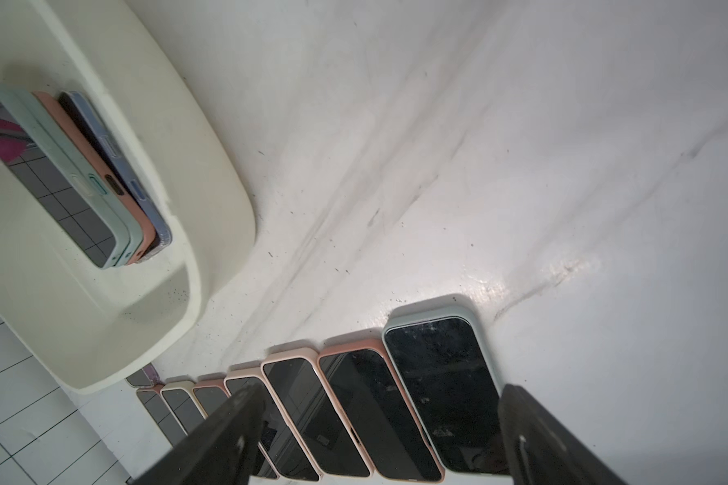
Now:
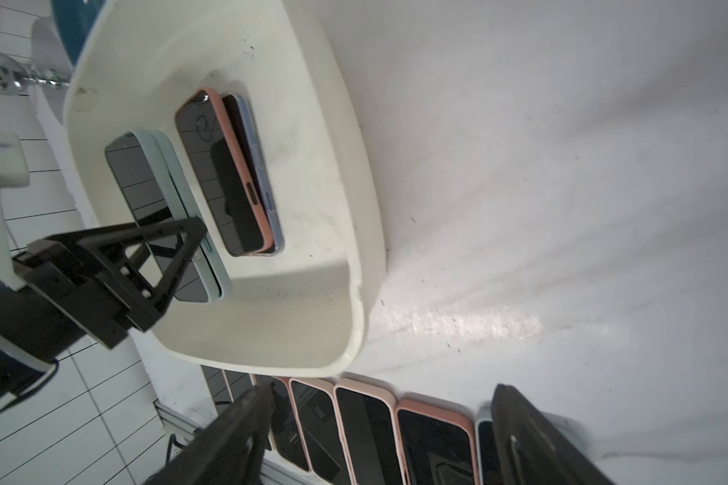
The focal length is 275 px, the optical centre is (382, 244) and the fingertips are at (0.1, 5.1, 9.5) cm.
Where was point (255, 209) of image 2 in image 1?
[124, 200]
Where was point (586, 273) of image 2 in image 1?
[408, 135]
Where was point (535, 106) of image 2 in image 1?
out of view
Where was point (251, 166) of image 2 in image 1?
[105, 158]
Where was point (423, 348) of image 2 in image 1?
[319, 284]
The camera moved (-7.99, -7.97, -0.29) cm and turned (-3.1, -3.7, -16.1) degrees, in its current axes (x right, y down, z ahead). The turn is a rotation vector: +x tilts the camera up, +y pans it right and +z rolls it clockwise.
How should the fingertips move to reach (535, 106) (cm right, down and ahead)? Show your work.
Same point in image 1: out of view, so can't triangulate
Depth ≈ 15.8 cm
Right of the camera ≈ 8.8 cm
Down from the camera ≈ -7.4 cm
From the fingertips = (right, down, depth) - fingertips = (8.8, -7.4, 15.8) - (0.1, 5.1, 9.5) = (8.7, -12.5, 6.3) cm
If I closed now, would that point be between the fingertips? no
